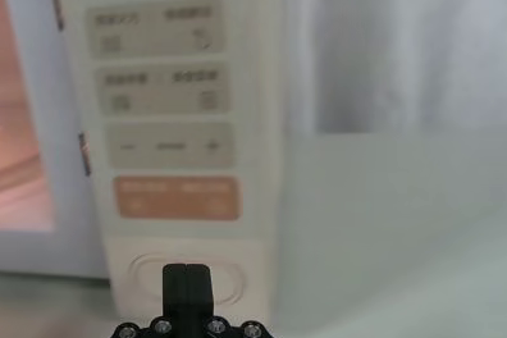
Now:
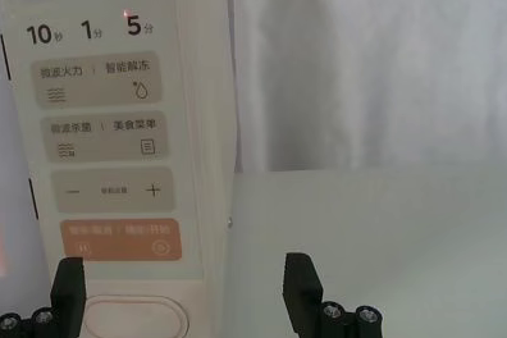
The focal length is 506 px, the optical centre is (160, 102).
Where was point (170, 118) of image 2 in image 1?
[234, 69]
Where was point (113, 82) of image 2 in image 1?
[173, 30]
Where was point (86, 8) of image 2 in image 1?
out of view
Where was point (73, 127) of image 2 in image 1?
[129, 78]
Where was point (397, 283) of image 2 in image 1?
[460, 252]
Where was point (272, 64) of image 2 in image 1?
[323, 22]
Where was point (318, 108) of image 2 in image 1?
[371, 69]
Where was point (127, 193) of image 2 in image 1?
[184, 150]
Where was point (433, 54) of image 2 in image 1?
[501, 12]
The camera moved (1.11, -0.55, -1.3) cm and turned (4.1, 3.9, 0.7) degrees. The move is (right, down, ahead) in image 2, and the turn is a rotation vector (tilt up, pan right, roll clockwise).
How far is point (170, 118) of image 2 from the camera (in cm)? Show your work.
In image 1: (234, 69)
Lens distortion: small
Corrected for the turn = (234, 69) rotated by (-4.1, -3.9, -0.7) degrees = (199, 105)
Disparity in x = 199 - 170 = 29 px
Pixels from centre = 199 - 160 = 39 px
Depth = (focal length * move right - pixels from centre * move ahead) / disparity = (506 * 1.11 - 39 * (-1.3)) / 29 = (561.66 - (-50.7)) / 29 = 612.36 / 29 = 21.1 cm
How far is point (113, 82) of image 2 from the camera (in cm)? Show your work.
In image 1: (173, 30)
Lens distortion: small
Corrected for the turn = (173, 30) rotated by (-4.1, -3.9, -0.7) degrees = (138, 67)
Disparity in x = 138 - 113 = 25 px
Pixels from centre = 138 - 160 = -22 px
Depth = (focal length * move right - pixels from centre * move ahead) / disparity = (506 * 1.11 - (-22) * (-1.3)) / 25 = (561.66 - 28.6) / 25 = 533.06 / 25 = 21.3 cm
